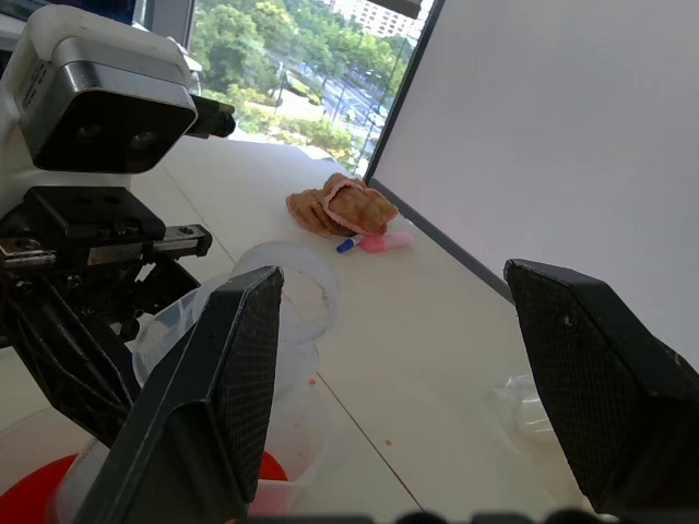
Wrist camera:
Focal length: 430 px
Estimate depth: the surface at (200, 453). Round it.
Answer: 0.06 m.
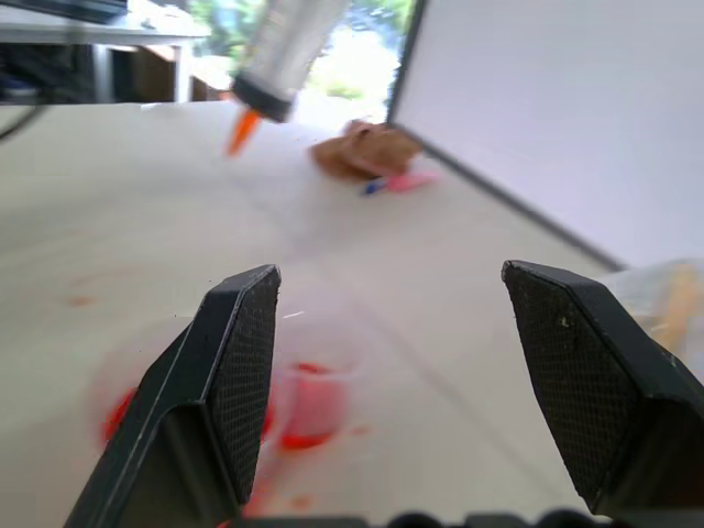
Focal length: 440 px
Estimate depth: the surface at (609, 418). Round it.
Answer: 0.06 m.
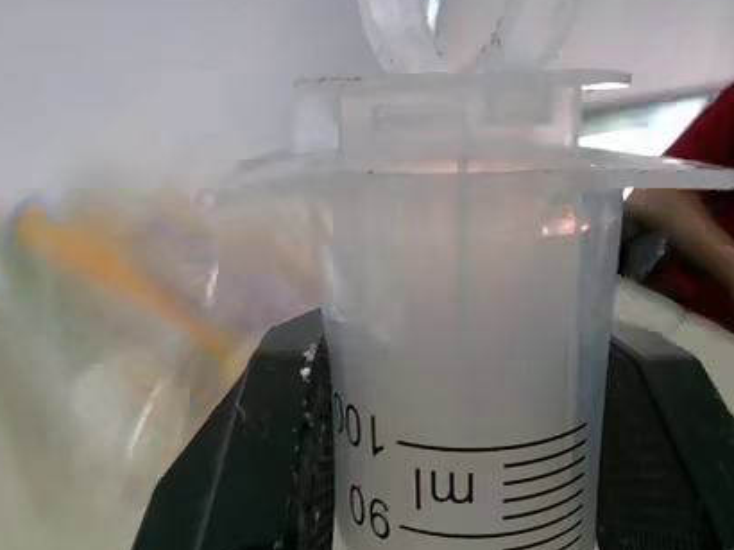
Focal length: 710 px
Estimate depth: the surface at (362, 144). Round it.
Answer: 0.08 m.
